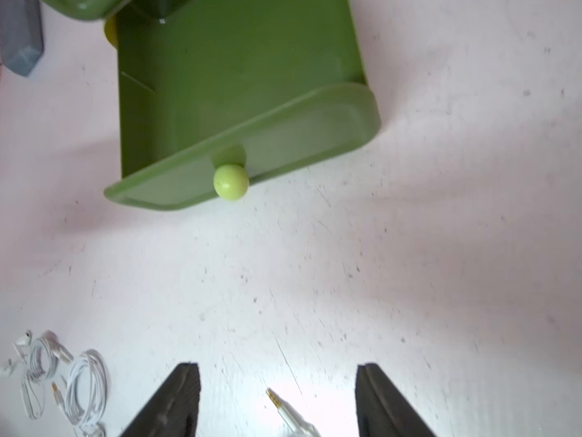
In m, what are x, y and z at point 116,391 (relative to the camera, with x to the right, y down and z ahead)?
(-0.175, 0.162, 0.266)

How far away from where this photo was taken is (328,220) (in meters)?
0.194

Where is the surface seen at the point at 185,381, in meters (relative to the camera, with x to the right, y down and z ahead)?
(-0.032, 0.046, 0.081)

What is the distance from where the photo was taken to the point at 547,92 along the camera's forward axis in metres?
0.151

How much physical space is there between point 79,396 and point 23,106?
1.508 feet

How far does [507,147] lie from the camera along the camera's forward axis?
0.155 metres

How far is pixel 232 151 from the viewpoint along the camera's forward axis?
0.538ft

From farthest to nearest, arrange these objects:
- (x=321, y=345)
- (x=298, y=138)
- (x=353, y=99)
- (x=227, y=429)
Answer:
(x=227, y=429) → (x=321, y=345) → (x=298, y=138) → (x=353, y=99)

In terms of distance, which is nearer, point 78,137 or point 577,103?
point 577,103

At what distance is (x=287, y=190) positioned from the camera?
0.695ft

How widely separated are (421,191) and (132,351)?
28.8cm

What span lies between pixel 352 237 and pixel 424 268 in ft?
0.150

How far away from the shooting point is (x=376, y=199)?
0.182 m

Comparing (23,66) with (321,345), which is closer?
(321,345)

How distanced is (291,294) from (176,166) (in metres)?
0.113

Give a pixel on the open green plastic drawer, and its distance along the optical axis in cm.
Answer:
[234, 63], 23.7 cm

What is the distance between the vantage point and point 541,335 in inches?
5.48

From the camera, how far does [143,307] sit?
0.265m

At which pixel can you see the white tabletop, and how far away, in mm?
[498, 191], 155 mm
